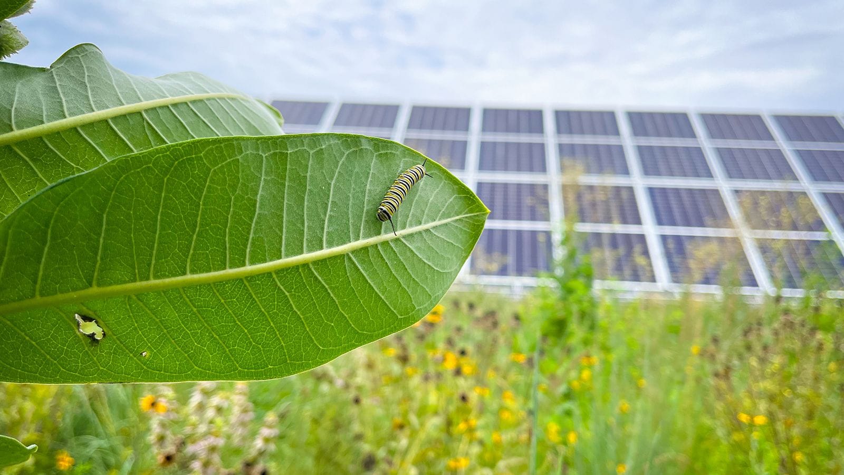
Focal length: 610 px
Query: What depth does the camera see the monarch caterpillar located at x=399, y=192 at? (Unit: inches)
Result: Approx. 8 in.
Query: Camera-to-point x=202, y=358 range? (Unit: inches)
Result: Approx. 8 in.
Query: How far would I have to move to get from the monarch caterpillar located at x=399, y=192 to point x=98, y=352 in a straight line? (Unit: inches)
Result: Approx. 4 in.
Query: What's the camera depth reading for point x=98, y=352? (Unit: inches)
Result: Approx. 8 in.
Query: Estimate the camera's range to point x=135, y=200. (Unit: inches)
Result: Approx. 8 in.
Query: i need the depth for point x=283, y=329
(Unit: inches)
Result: Approx. 8 in.
